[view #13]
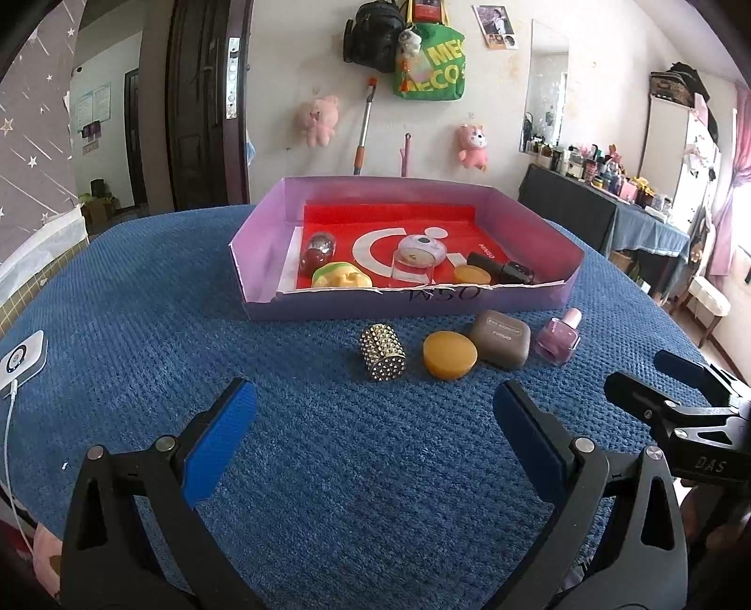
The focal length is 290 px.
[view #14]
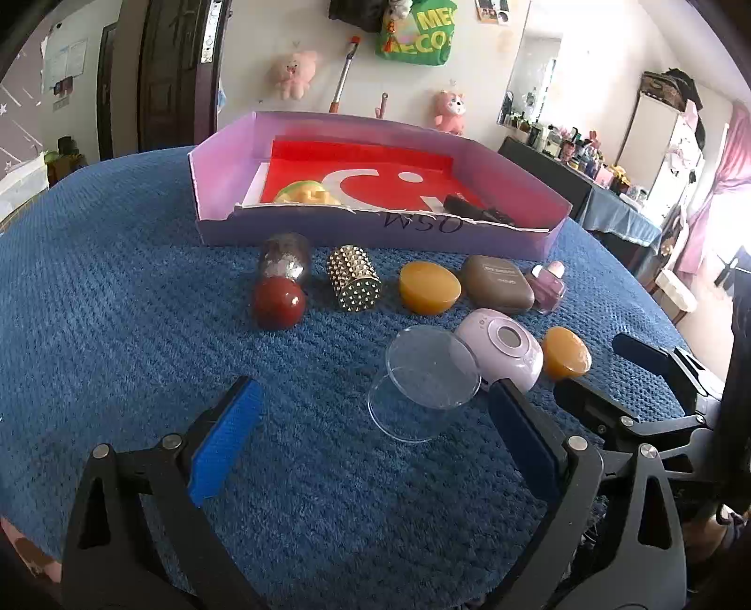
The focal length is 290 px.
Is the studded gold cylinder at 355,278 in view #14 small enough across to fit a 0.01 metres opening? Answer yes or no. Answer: No
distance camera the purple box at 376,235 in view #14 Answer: 0.196 metres from the camera.
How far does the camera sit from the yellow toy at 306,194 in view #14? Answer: Maybe 0.171 metres.
